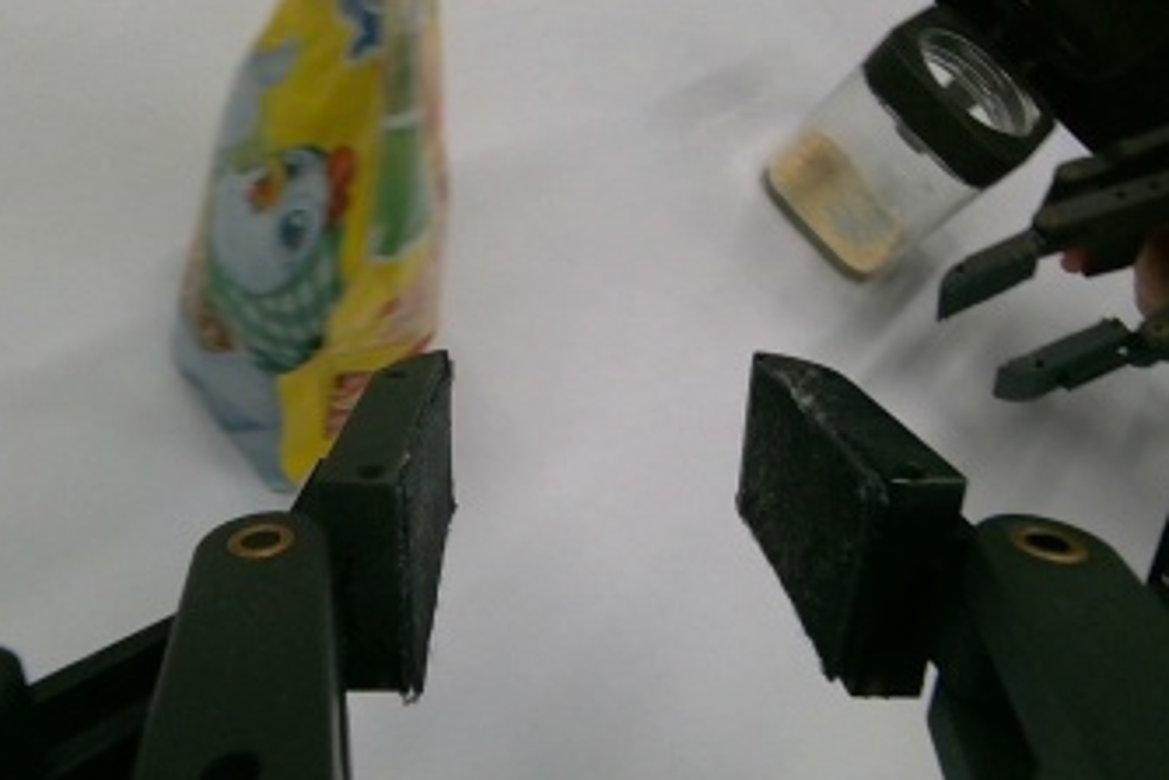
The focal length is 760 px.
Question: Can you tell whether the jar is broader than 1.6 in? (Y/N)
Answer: Y

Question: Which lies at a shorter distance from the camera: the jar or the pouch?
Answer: The pouch sits closer.

